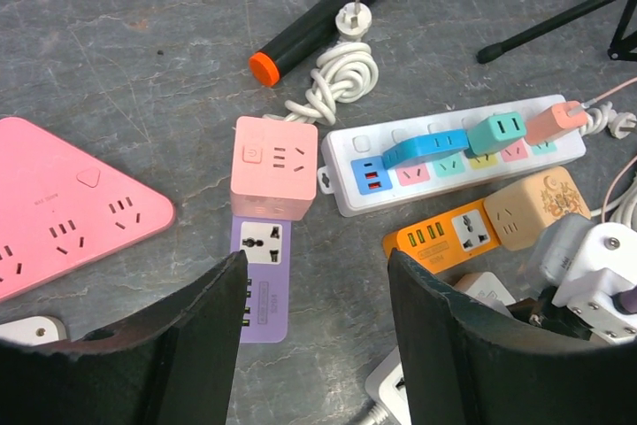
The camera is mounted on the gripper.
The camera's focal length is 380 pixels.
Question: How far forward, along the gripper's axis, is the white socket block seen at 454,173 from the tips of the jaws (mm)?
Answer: 191 mm

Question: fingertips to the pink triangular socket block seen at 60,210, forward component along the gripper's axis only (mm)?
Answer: 98 mm

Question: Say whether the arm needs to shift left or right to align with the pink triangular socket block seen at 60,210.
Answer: left

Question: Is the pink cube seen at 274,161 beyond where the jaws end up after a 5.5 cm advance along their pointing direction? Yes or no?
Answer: yes

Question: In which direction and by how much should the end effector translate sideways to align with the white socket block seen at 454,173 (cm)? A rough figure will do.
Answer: right by 13 cm

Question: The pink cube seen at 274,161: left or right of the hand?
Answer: left

